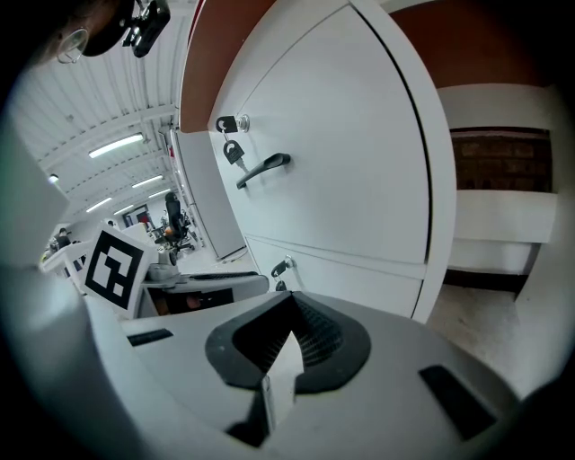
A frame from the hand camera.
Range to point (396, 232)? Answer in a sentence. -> Point (396, 232) has a depth from the camera of 7.4 cm.
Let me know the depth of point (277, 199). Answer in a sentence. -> Point (277, 199) has a depth from the camera of 15.0 cm.
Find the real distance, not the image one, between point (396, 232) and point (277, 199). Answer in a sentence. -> distance from point (396, 232) to point (277, 199) is roughly 11.7 cm
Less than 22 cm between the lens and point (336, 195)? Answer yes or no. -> yes
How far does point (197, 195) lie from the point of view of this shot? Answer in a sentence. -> Point (197, 195) appears at a camera distance of 119.4 cm.
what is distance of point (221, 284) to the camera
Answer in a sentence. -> The distance from the camera to point (221, 284) is 11.8 cm.
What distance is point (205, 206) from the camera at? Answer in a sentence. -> From the viewpoint of this photo, point (205, 206) is 125.5 cm away.
